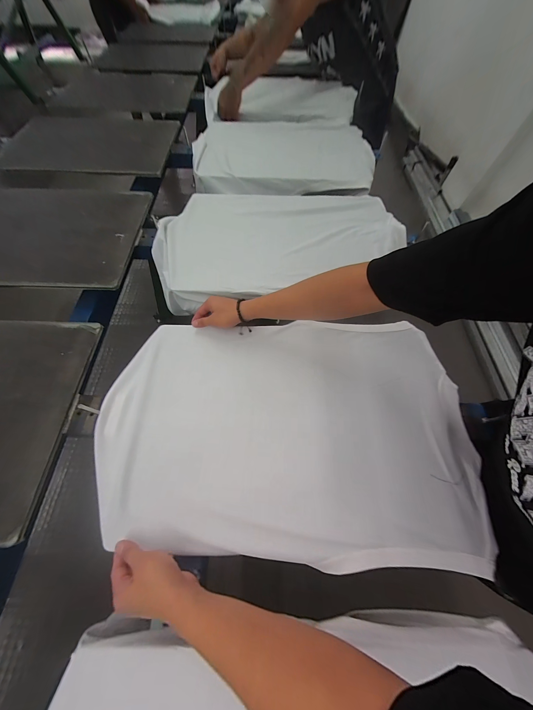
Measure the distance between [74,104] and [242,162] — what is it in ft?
2.522

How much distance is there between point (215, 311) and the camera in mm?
467

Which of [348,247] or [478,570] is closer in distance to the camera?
[478,570]

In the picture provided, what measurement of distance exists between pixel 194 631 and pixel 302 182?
3.503 ft

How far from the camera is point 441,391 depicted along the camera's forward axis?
0.471m

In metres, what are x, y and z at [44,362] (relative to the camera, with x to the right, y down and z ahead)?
(-0.459, 0.016, 0.479)

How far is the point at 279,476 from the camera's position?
1.373 feet

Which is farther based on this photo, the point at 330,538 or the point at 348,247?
the point at 348,247

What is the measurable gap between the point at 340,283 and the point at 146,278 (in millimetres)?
1595

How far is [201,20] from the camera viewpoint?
1650 mm

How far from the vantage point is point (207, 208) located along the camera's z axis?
71.5cm

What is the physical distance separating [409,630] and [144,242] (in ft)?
3.146

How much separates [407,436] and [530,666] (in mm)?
293

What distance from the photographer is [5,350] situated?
48.2 cm

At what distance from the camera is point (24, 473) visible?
0.396 metres

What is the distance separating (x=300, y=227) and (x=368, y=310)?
1.410ft

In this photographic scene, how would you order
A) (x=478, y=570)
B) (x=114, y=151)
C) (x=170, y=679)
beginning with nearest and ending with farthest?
(x=478, y=570) < (x=170, y=679) < (x=114, y=151)

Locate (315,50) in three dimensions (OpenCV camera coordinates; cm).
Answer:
(22.5, -140.3, 106.6)

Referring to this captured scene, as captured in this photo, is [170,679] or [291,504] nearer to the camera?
[291,504]

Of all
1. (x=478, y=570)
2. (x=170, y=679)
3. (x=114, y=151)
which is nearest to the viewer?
(x=478, y=570)

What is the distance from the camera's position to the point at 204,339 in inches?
19.93

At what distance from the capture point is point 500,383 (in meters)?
0.547

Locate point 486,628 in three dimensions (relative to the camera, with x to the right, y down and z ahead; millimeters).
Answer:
(313, 390, 330)
